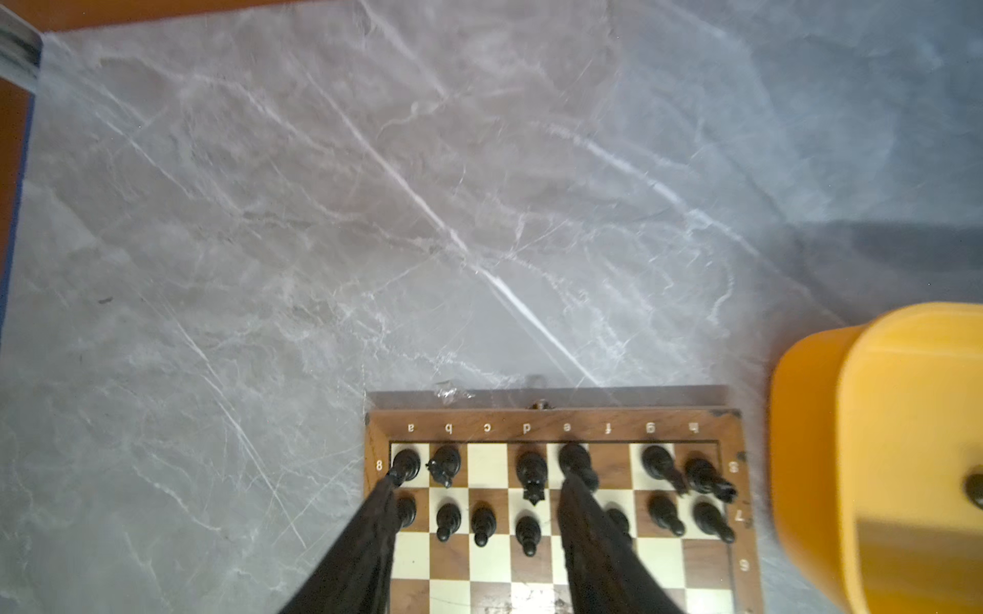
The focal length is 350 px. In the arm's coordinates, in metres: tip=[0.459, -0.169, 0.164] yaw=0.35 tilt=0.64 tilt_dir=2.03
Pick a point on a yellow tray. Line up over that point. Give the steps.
Yellow tray: pixel (875, 389)
Spot straight below the gripper: (493, 420)
Error right in the image ≈ 0.239 m
Error up in the image ≈ 0.017 m
Image right, in the arm's axes = (cos(yaw), sin(yaw)) = (cos(0.35), sin(0.35)) = (0.939, 0.343)
Image up, in the arm's axes = (-sin(yaw), cos(yaw)) = (-0.343, 0.939)
Move = error right × image right + error up × image up = 0.239 × (0.939, 0.343) + 0.017 × (-0.343, 0.939) = (0.219, 0.098) m
Target = tip + move = (0.459, -0.169) + (0.219, 0.098) = (0.678, -0.071) m
Length of the move = √(0.219² + 0.098²) = 0.240 m
Lined up before moving (within 0.02 m)? 0.240 ≥ 0.02, so no
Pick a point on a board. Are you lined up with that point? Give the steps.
Board: pixel (455, 576)
Spot straight below the gripper: (493, 420)
Error right in the image ≈ -0.025 m
Error up in the image ≈ -0.088 m
Image right, in the arm's axes = (cos(yaw), sin(yaw)) = (cos(0.35), sin(0.35)) = (0.939, 0.343)
Image up, in the arm's axes = (-sin(yaw), cos(yaw)) = (-0.343, 0.939)
Move = error right × image right + error up × image up = -0.025 × (0.939, 0.343) + (-0.088) × (-0.343, 0.939) = (0.007, -0.091) m
Target = tip + move = (0.459, -0.169) + (0.007, -0.091) = (0.466, -0.260) m
Length of the move = √(0.007² + (-0.091)²) = 0.091 m
Lined up (within 0.02 m)? 0.091 ≥ 0.02, so no
